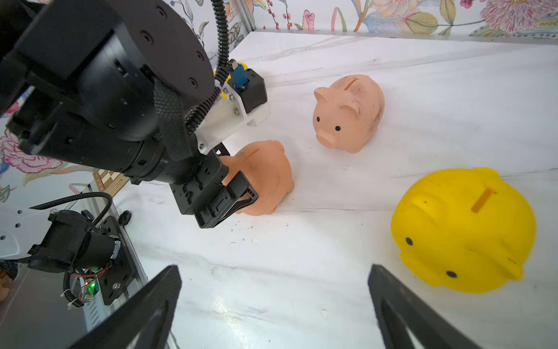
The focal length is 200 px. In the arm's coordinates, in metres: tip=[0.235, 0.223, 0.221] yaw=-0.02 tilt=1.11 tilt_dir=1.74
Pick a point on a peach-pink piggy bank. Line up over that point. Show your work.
Peach-pink piggy bank: at (262, 161)
Where the gripper would land: (327, 302)
Offset right in the image ≈ -0.055 m
Offset up in the image ≈ 0.151 m
Image right, in the arm's axes = (cos(yaw), sin(yaw)) = (cos(-0.02), sin(-0.02)) = (1.000, -0.020)
Image up, in the arm's axes = (-sin(yaw), cos(yaw)) = (0.020, 1.000)
Move = offset right · image right + offset up · image up = -0.055 · (1.000, -0.020) + 0.151 · (0.020, 1.000) = (-0.052, 0.152) m
New position = tip + move = (0.235, 0.223) + (-0.052, 0.152) = (0.183, 0.375) m
Distance to move = √((-0.052)² + 0.152²) = 0.161 m
Lined up before moving (within 0.02 m)? 0.161 ≥ 0.02, so no
